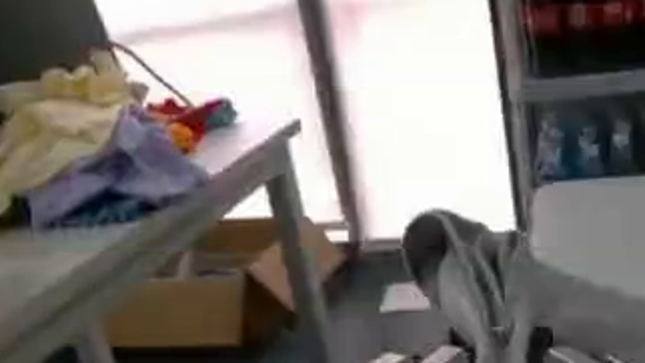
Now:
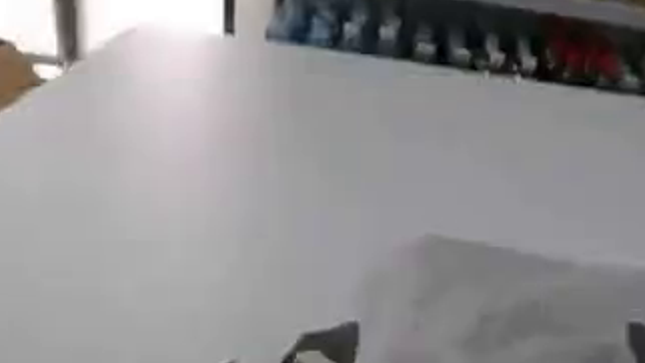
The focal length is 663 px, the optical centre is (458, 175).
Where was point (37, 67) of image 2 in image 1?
[328, 233]
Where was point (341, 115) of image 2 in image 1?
out of view
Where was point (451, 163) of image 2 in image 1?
out of view
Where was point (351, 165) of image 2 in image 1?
out of view
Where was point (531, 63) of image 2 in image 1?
out of view
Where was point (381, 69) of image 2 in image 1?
out of view
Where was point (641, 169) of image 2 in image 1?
out of view
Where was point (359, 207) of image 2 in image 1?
out of view
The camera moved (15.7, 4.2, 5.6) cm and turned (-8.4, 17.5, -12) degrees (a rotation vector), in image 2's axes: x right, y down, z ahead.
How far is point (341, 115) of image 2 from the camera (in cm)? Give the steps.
In image 1: out of view, so can't triangulate
Depth ≈ 45.3 cm
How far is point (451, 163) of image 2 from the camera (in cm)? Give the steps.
In image 1: out of view, so can't triangulate
Depth ≈ 41.9 cm
